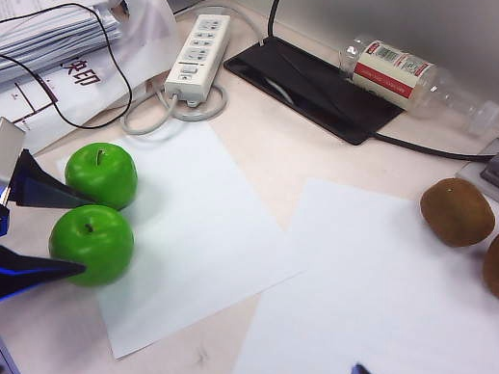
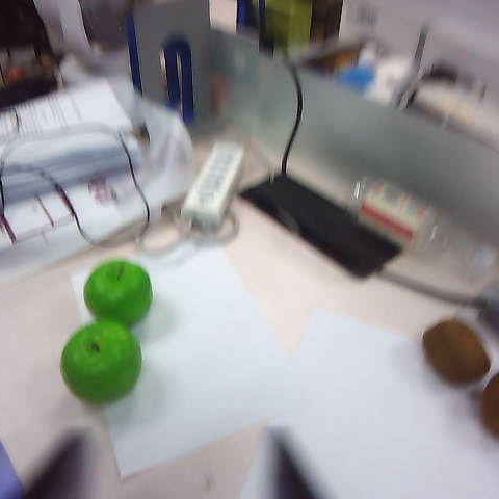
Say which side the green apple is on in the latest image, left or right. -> left
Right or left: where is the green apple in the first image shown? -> left
